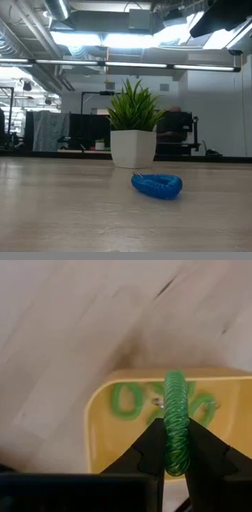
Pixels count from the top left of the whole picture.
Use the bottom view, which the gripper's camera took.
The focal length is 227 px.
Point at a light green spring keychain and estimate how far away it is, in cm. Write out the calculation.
Location: (176, 401)
Endpoints: (168, 372), (178, 476)
Apparent size = sqrt((178 - 168)**2 + (476 - 372)**2) = 104 px
Actual size ~ 4.6 cm
Depth = focal length * actual size / apparent size = 227 * 4.6 / 104 = 10.0 cm
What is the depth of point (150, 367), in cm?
27.1
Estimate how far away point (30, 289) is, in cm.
21.9
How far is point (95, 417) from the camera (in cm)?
26.5
